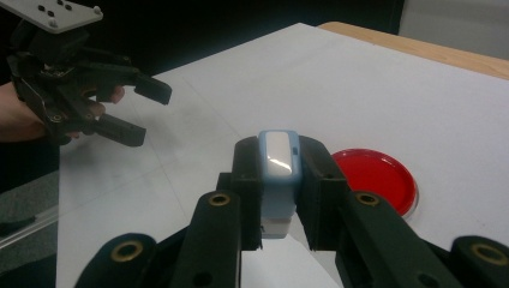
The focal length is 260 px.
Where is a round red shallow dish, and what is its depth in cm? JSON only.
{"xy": [375, 173], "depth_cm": 21.7}
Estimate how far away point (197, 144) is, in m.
0.30
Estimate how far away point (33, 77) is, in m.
0.22
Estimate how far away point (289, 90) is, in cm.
36.4
